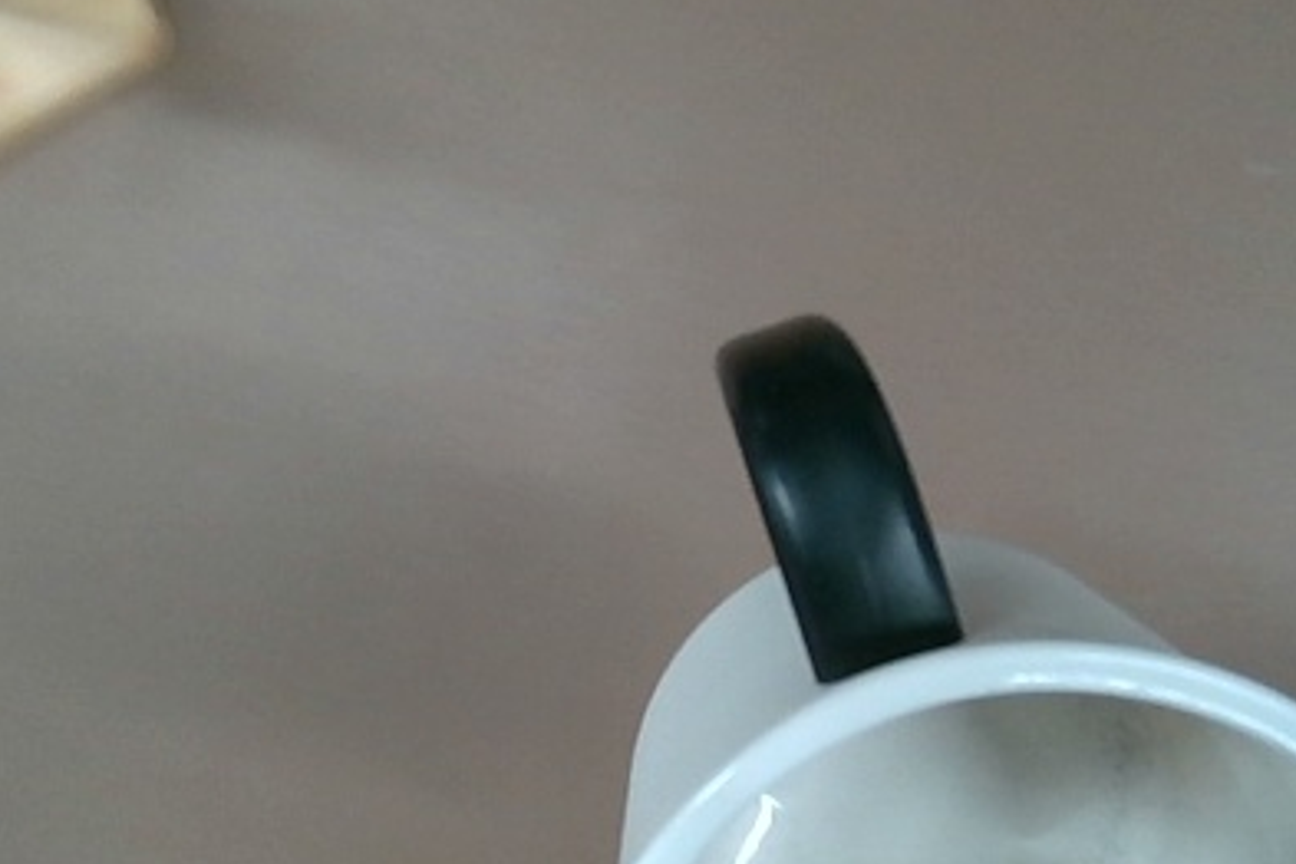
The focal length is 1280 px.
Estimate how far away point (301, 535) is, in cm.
45.5
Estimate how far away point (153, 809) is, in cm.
46.8
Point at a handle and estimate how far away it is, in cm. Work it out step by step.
Location: (829, 496)
Edge pixels: (781, 323), (893, 661)
Span in pixels = √((893 - 781)² + (661 - 323)²) = 356 px
True span ≈ 3.8 cm
Depth = focal length · true span / span in pixels = 1280 · 3.8 / 356 = 13.7 cm
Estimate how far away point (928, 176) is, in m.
0.420
